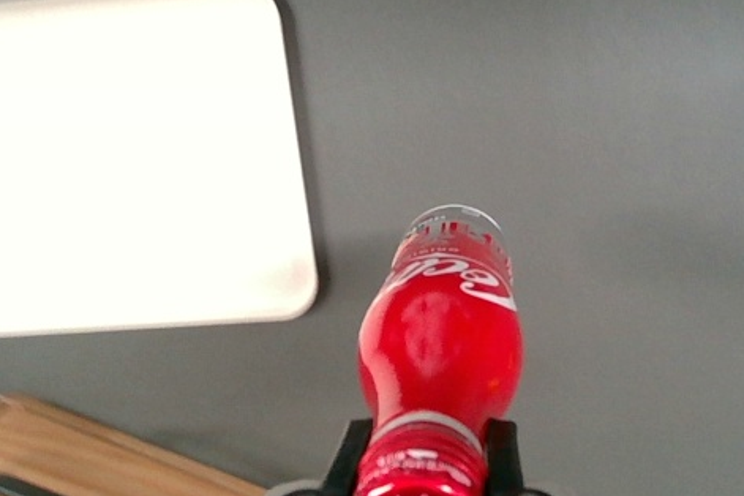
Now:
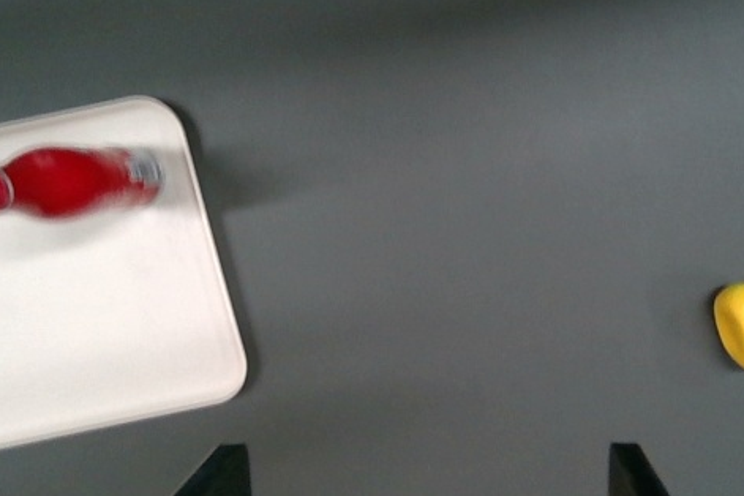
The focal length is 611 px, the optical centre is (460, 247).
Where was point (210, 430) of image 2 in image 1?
[270, 344]
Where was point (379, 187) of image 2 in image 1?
[485, 106]
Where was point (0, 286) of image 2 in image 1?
[73, 163]
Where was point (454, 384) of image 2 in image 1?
[533, 334]
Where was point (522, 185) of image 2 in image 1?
[645, 124]
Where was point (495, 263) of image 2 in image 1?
[600, 208]
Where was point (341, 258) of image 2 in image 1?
[432, 180]
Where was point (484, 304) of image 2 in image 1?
[580, 252]
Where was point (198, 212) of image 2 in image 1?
[284, 109]
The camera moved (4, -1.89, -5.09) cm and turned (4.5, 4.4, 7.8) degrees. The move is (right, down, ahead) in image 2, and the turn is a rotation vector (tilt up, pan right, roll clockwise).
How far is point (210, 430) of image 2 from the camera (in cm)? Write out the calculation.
In image 1: (270, 344)
Lens distortion: small
Corrected for the turn = (270, 344) rotated by (-4.5, -4.4, -7.8) degrees = (233, 427)
Shift in x = 233 - 210 = 23 px
Pixels from centre = 233 - 460 = -227 px
Depth = (focal length * move right - pixels from centre * move ahead) / shift = (611 * 4 - (-227) * (-5.09)) / 23 = (2444 - 1155.43) / 23 = 1288.57 / 23 = 56.0 cm
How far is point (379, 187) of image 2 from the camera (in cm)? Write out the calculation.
In image 1: (485, 106)
Lens distortion: small
Corrected for the turn = (485, 106) rotated by (-4.5, -4.4, -7.8) degrees = (422, 157)
Shift in x = 422 - 379 = 43 px
Pixels from centre = 422 - 460 = -38 px
Depth = (focal length * move right - pixels from centre * move ahead) / shift = (611 * 4 - (-38) * (-5.09)) / 43 = (2444 - 193.42) / 43 = 2250.58 / 43 = 52.3 cm
